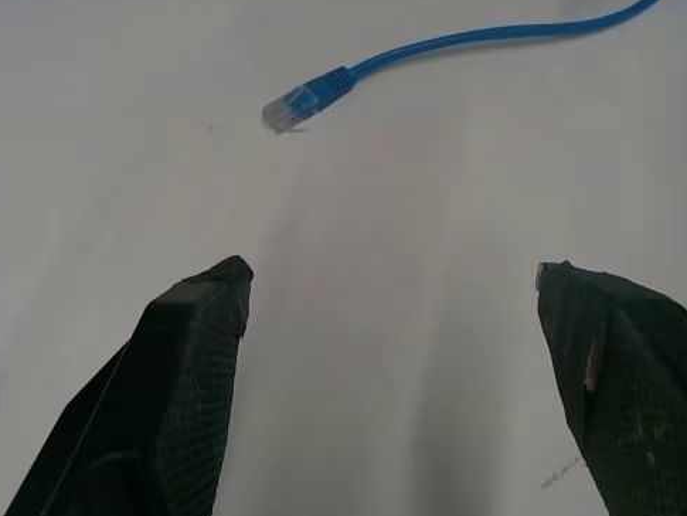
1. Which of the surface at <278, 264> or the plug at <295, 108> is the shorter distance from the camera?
surface at <278, 264>
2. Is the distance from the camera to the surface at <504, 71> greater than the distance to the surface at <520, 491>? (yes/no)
yes
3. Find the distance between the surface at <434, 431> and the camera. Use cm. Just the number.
17
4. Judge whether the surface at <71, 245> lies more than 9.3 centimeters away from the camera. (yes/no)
yes
